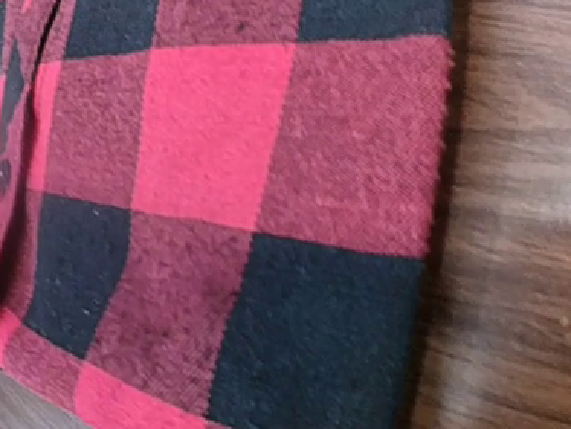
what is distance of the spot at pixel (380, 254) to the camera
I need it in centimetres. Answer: Around 9 centimeters.
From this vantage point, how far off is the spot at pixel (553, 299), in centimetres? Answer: Around 8 centimeters.
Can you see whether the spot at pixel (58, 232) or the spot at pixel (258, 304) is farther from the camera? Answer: The spot at pixel (58, 232).
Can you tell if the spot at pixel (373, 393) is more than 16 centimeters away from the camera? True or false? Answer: False.
